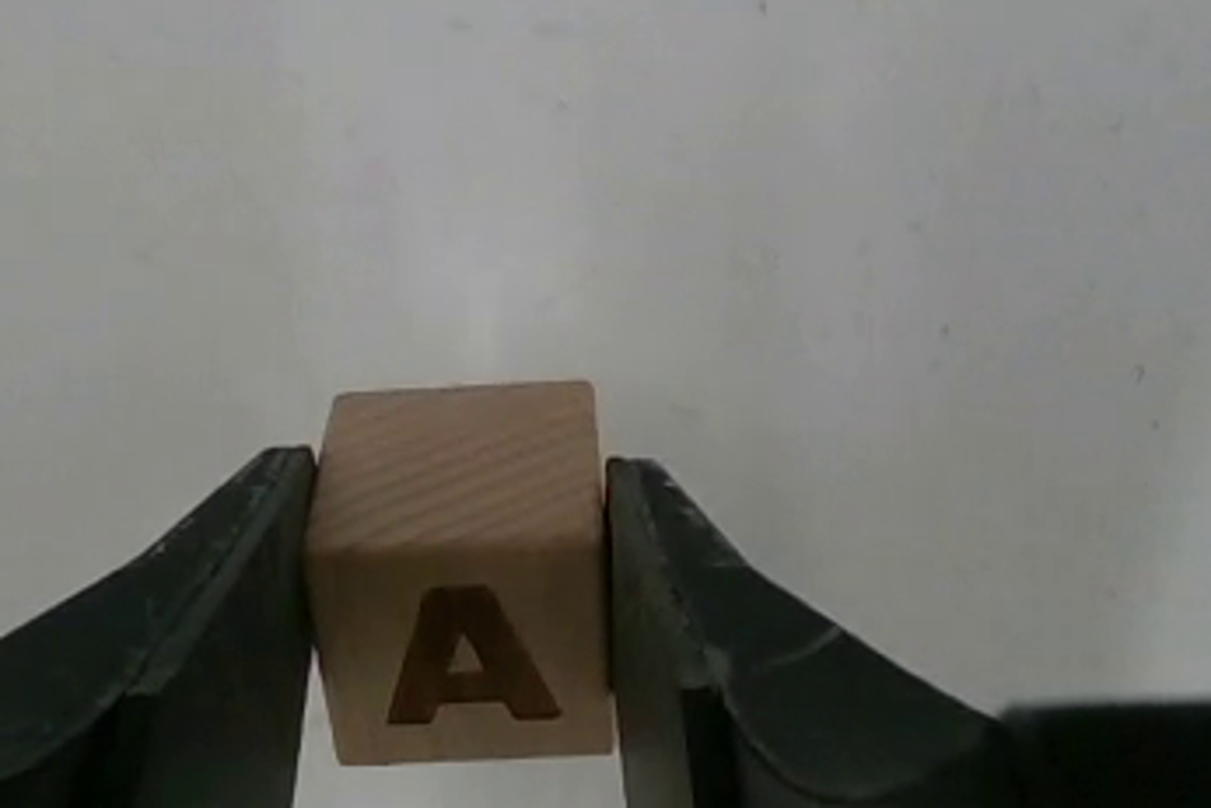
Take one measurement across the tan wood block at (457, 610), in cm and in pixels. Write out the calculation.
Actual size ≈ 3.9 cm
Edges: (447, 391), (464, 757)
Size in the image = √((464 − 447)² + (757 − 391)²) = 366 px
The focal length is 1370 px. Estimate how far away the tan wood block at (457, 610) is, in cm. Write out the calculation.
Distance from the camera = focal length × actual size ÷ size in the image = 1370 × 3.9 ÷ 366 = 14.6 cm
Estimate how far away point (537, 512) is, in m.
0.13
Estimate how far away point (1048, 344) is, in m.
0.21
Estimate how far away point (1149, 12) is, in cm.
19.0
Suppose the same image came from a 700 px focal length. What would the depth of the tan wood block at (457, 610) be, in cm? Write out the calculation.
Distance from the camera = focal length × actual size ÷ size in the image = 700 × 3.9 ÷ 366 = 7.5 cm
